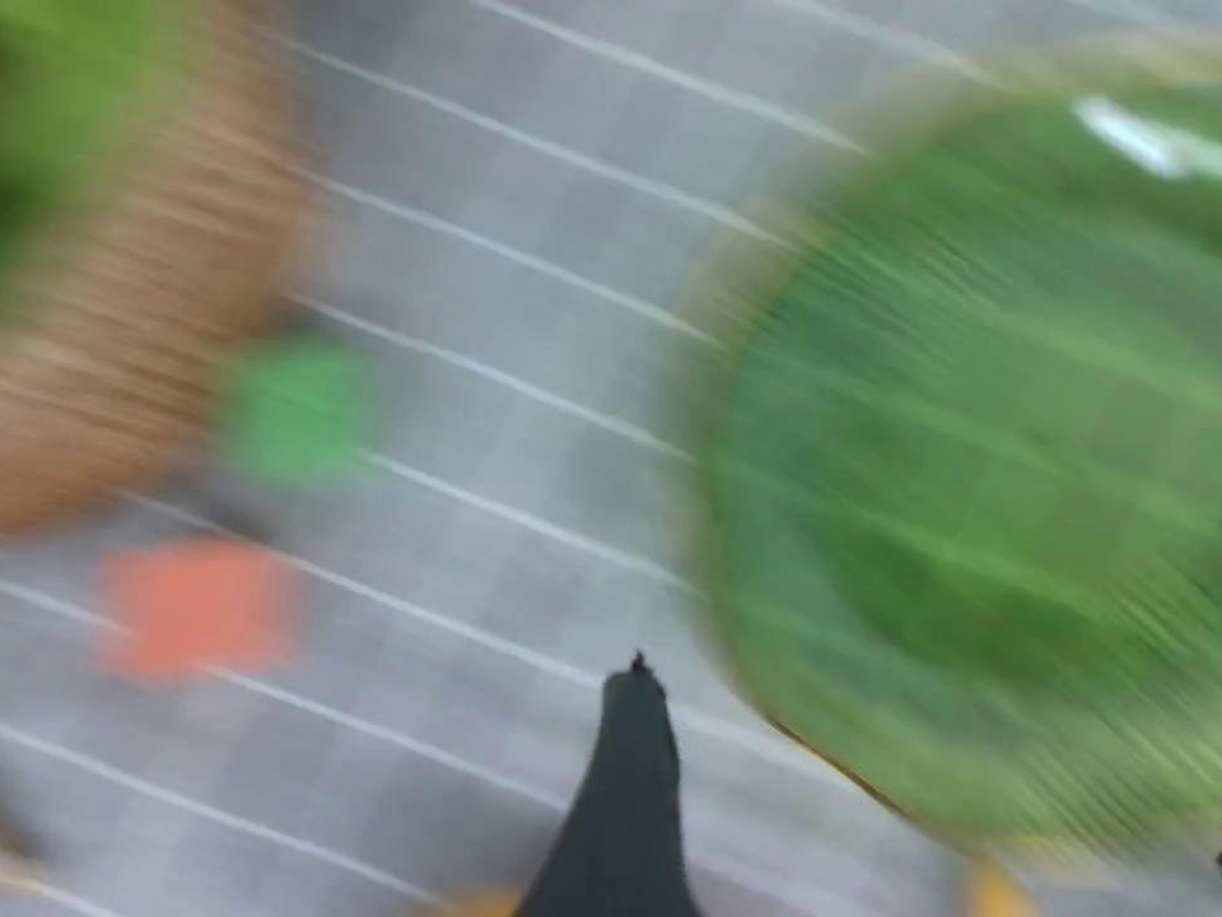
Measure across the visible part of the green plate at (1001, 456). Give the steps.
Physical span ≈ 21.0 cm
Edges: (999, 106), (999, 838)
Apparent span = 838 - 106 = 732 px
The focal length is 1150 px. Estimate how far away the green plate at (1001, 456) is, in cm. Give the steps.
Depth = focal length · physical span / apparent span = 1150 · 21.0 / 732 = 33.0 cm
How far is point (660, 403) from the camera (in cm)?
37.1
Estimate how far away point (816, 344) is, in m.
0.357
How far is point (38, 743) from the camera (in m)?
0.357
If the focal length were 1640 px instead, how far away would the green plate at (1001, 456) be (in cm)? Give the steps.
Depth = focal length · physical span / apparent span = 1640 · 21.0 / 732 = 47.0 cm
